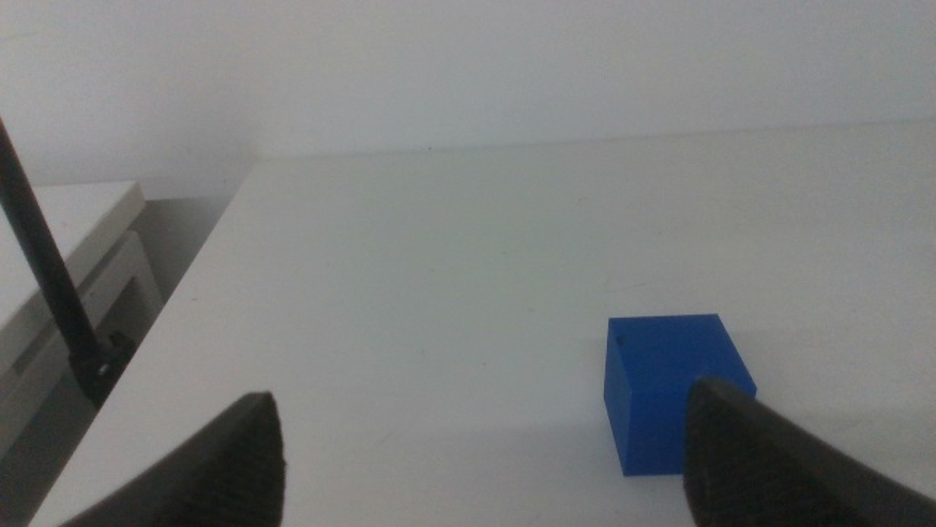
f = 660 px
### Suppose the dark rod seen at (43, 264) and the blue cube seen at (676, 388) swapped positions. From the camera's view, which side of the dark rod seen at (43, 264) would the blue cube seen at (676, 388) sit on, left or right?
Left.

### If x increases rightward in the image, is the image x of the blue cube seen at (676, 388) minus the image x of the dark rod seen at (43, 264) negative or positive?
Positive.

